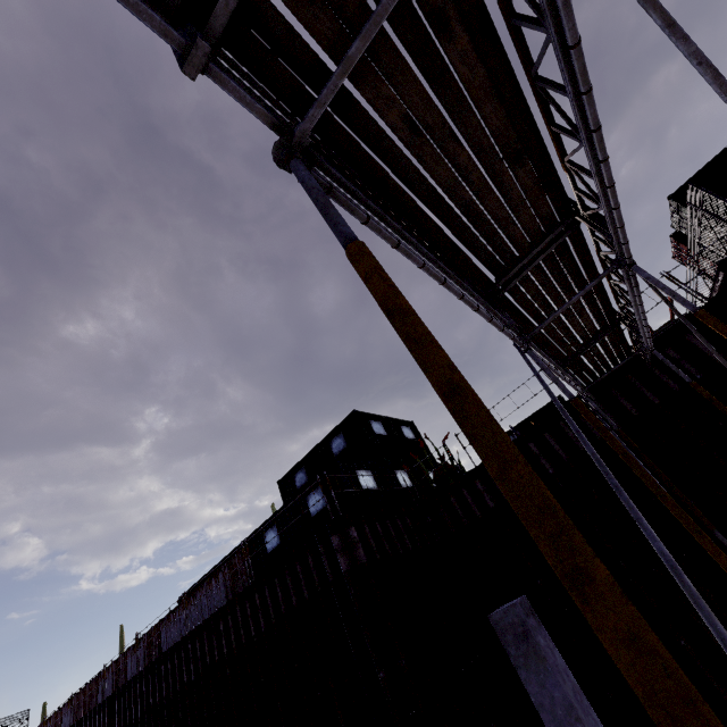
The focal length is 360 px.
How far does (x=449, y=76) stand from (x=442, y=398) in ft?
8.97

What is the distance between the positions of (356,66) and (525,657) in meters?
8.46

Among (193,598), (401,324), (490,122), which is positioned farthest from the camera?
(193,598)

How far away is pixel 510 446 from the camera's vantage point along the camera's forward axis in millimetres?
900

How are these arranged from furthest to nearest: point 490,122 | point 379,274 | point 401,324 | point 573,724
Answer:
point 573,724, point 490,122, point 379,274, point 401,324

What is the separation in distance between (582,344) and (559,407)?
511 centimetres

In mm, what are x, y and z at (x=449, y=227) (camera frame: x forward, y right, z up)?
(3691, 871, 1379)

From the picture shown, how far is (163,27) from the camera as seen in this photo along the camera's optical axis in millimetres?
1531

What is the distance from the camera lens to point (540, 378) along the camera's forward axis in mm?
3787

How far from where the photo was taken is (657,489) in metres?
3.70

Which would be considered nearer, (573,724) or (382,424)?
(573,724)

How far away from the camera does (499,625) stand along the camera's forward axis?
260 inches

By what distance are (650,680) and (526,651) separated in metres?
7.48

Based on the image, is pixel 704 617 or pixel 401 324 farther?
pixel 704 617

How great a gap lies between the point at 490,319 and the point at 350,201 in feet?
7.39

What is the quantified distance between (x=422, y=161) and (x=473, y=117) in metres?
0.51

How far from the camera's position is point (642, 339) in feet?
22.7

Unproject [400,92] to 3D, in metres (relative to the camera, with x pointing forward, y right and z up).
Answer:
(2.59, 0.26, 1.93)

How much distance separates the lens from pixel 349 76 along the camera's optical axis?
239 cm

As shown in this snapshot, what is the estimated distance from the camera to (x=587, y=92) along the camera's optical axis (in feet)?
7.70

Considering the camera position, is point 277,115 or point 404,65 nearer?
point 277,115

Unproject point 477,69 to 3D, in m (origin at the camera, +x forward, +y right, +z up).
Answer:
(2.66, 0.83, 2.15)

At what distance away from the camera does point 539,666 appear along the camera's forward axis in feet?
20.0
